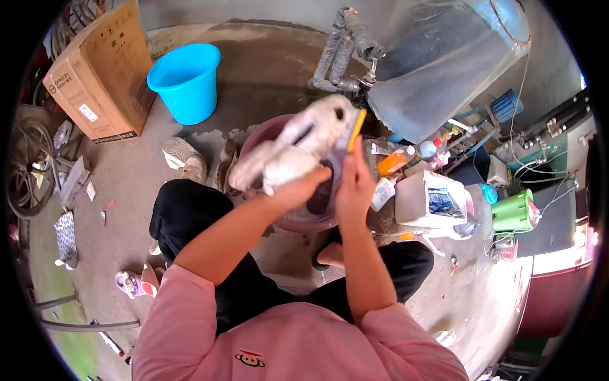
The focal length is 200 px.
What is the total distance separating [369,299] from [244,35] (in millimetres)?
1653

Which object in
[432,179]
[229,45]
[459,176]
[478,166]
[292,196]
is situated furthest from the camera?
[229,45]

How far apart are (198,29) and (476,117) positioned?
3148mm

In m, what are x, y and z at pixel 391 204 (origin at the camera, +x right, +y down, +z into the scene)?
(0.336, 0.079, 0.698)

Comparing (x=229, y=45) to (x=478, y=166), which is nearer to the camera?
(x=478, y=166)

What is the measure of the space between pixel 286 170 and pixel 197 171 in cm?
59.1

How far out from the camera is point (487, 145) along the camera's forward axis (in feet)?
5.586

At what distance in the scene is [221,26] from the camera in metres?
1.040

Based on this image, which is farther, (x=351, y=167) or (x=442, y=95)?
(x=442, y=95)

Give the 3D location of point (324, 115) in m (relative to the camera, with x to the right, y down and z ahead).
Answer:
(0.027, -0.089, 0.241)

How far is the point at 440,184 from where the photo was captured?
594mm

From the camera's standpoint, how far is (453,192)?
62.0 centimetres

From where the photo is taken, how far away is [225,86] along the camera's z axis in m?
0.942

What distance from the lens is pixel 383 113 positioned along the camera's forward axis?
65.6 cm

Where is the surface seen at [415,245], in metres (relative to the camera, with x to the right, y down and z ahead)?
(0.321, 0.177, 0.477)

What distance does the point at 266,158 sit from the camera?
24.3cm

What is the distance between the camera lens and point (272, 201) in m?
0.245

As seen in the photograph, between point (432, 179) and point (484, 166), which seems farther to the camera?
point (484, 166)

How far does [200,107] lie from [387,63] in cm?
77.5

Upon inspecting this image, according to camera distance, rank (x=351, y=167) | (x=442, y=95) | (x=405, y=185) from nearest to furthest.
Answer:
(x=351, y=167) < (x=442, y=95) < (x=405, y=185)

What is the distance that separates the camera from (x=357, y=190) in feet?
0.882

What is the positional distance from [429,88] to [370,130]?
2.036ft

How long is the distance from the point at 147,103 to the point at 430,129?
4.398 ft
